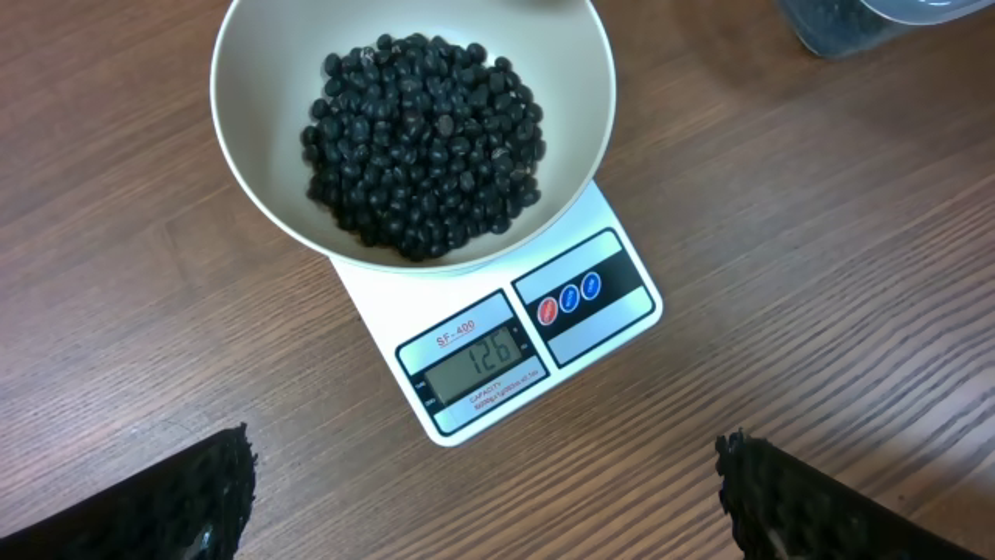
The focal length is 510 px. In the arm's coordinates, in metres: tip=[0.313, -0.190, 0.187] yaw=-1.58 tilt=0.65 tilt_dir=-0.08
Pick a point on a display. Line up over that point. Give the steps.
Display: pixel (478, 361)
Where the gripper would land: (478, 405)
Offset right in the picture ≈ -0.001 m
Offset up in the picture ≈ 0.023 m
Picture right, in the arm's axes = (cos(yaw), sin(yaw)) = (cos(-1.58), sin(-1.58)) = (-0.009, -1.000)
Picture up, in the arm's axes = (-sin(yaw), cos(yaw)) = (1.000, -0.009)
Move = offset right × picture right + offset up × picture up = -0.001 × (-0.009, -1.000) + 0.023 × (1.000, -0.009) = (0.023, 0.001) m
Target = tip + move = (0.313, -0.190) + (0.023, 0.001) = (0.336, -0.189) m
Length of the move = √(0.023² + 0.001²) = 0.023 m
Already lined up (within 0.02 m)? 0.023 ≥ 0.02, so no
